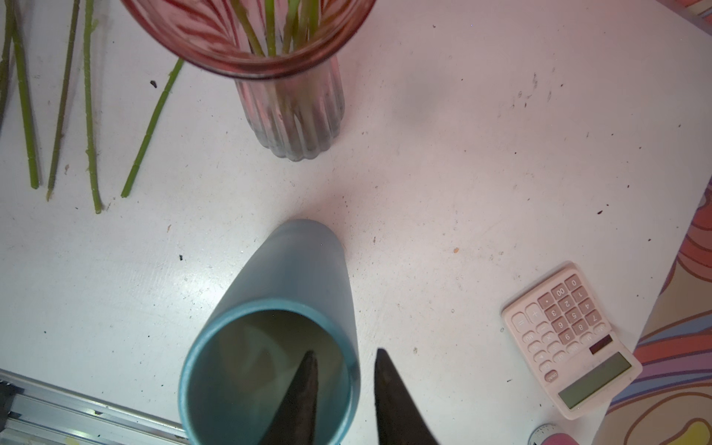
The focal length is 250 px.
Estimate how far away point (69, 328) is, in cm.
29.3
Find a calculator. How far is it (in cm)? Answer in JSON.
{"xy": [579, 360], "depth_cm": 32.9}
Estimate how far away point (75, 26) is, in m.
0.267
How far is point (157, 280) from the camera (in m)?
0.297
